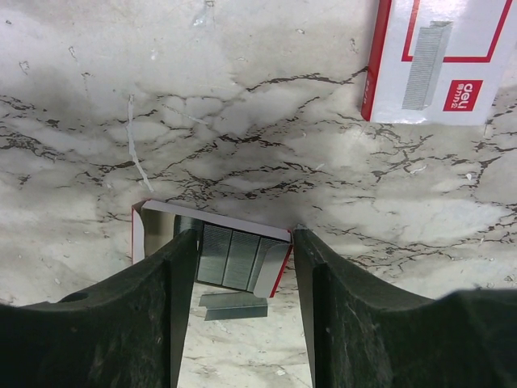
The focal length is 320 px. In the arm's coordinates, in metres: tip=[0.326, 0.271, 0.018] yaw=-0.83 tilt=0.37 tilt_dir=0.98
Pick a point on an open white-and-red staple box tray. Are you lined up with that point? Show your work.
Open white-and-red staple box tray: at (230, 255)
Where the gripper would land: (245, 234)
Offset right in the picture ≈ -0.006 m
Offset up in the picture ≈ -0.007 m
Picture right, in the arm's axes = (cos(yaw), sin(yaw)) = (cos(-0.83), sin(-0.83)) = (0.675, -0.738)
Picture up, in the arm's axes = (-sin(yaw), cos(yaw)) = (0.738, 0.675)
Move = offset right * picture right + offset up * picture up = -0.006 * (0.675, -0.738) + (-0.007) * (0.738, 0.675) = (-0.009, 0.000) m
New position = tip + move = (0.326, 0.271) + (-0.009, 0.000) = (0.317, 0.271) m
Distance to move = sqrt((-0.009)^2 + 0.000^2) = 0.009 m
Lined up (within 0.02 m)? 0.009 < 0.02, so yes
